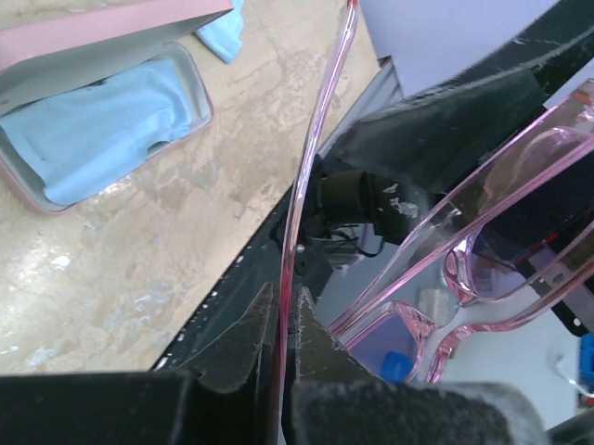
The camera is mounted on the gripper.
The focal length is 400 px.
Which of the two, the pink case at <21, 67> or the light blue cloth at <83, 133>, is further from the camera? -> I think the light blue cloth.
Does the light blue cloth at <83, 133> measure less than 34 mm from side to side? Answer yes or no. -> No.
